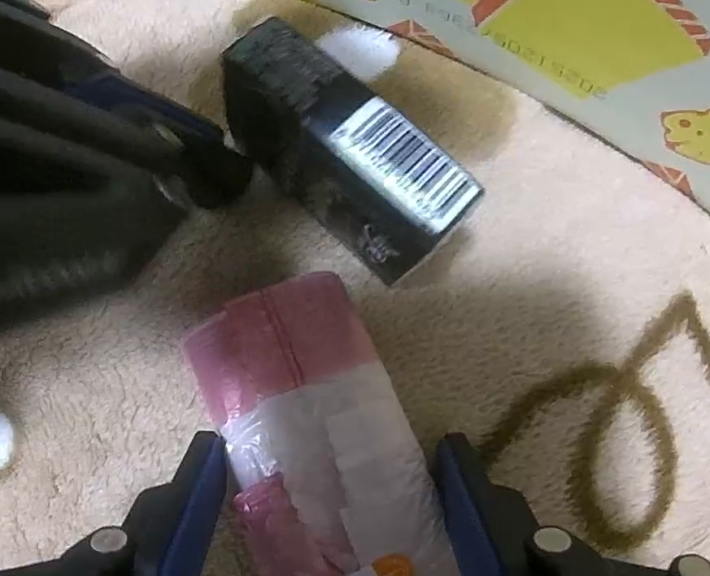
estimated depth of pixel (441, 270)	14 cm
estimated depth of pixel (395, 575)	9 cm
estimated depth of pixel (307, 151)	11 cm
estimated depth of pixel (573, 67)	14 cm
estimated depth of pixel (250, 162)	14 cm
